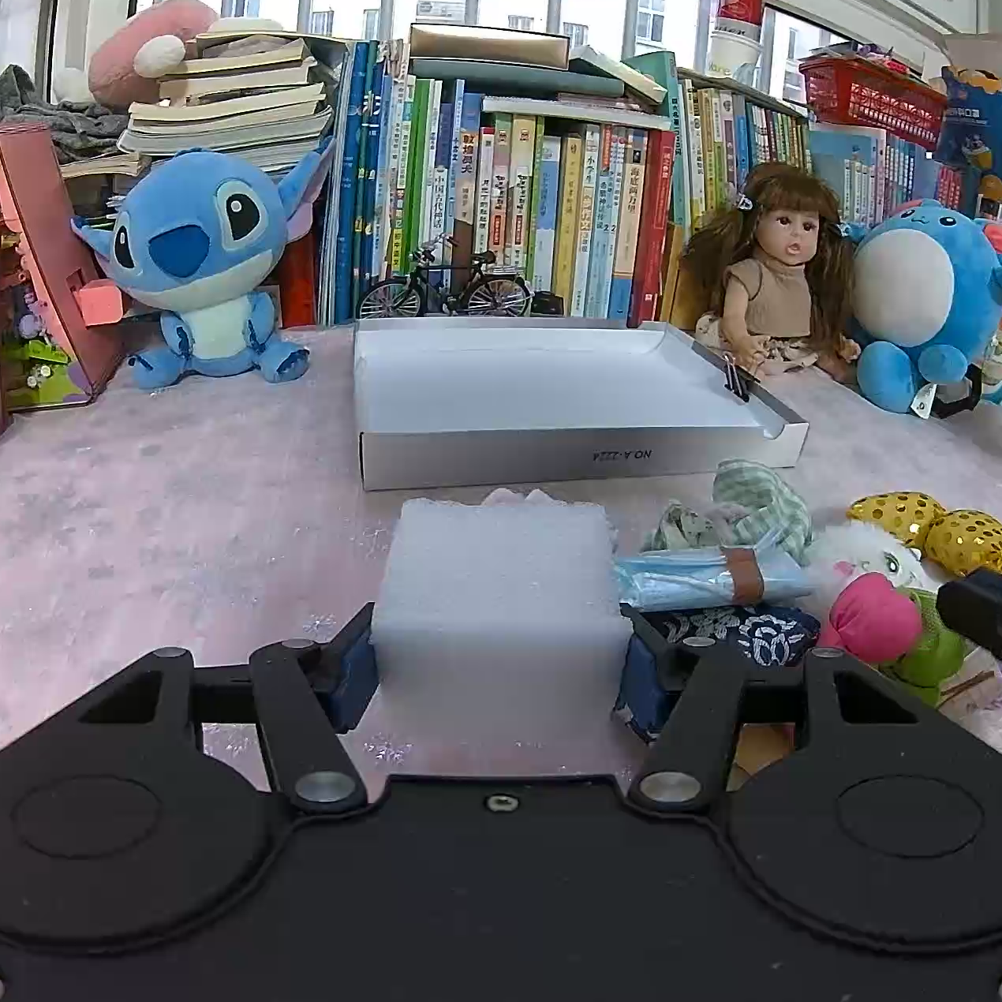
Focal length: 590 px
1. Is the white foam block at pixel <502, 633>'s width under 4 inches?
yes
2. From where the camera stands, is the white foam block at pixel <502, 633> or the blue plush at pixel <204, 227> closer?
the white foam block
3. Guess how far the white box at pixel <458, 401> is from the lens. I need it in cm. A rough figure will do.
43 centimetres
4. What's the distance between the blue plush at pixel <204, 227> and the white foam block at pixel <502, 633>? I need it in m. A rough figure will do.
0.38 metres
